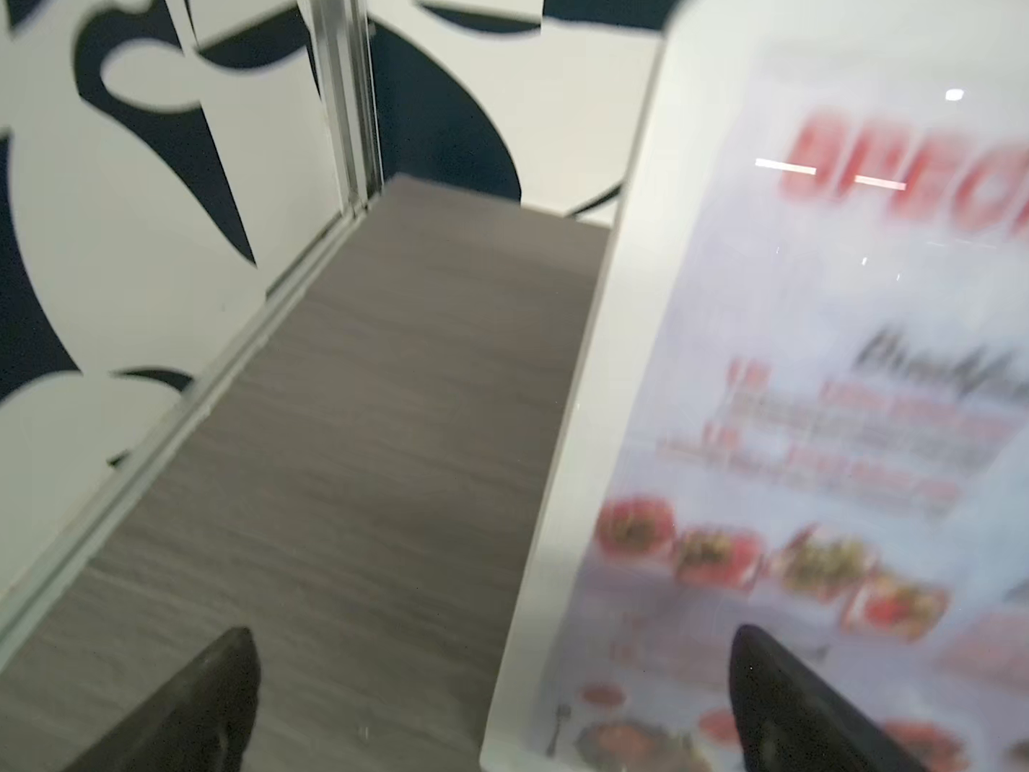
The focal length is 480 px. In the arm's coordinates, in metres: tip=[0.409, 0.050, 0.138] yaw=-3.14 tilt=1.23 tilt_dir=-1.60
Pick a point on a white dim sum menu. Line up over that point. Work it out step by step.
White dim sum menu: at (886, 480)
Where the gripper would land: (458, 756)
Offset right in the image ≈ 0.070 m
Offset up in the image ≈ 0.019 m
Image right, in the arm's axes = (cos(yaw), sin(yaw)) = (cos(-3.14), sin(-3.14)) = (-1.000, -0.002)
Image up, in the arm's axes = (-sin(yaw), cos(yaw)) = (0.002, -1.000)
Move = offset right × image right + offset up × image up = 0.070 × (-1.000, -0.002) + 0.019 × (0.002, -1.000) = (-0.070, -0.019) m
Target = tip + move = (0.409, 0.050) + (-0.070, -0.019) = (0.339, 0.031) m
Length of the move = √((-0.070)² + (-0.019)²) = 0.073 m
Lined up before moving (within 0.02 m)? 0.073 ≥ 0.02, so no
